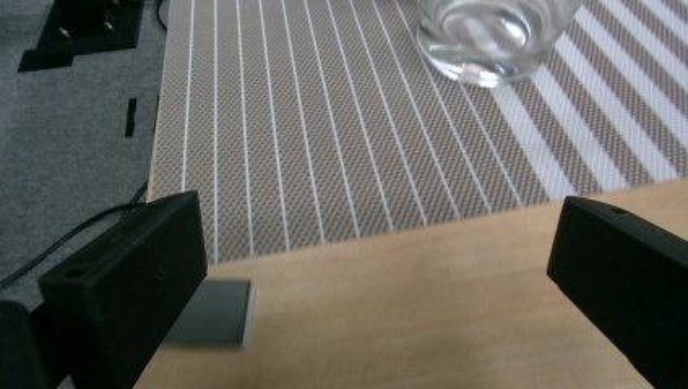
estimated depth of the spot at pixel [609, 213] (meters):
0.08
depth of the spot at pixel [273, 359] (meters):
0.11
the spot at pixel [374, 159] or the spot at pixel [203, 347] in front:
spot at pixel [203, 347]
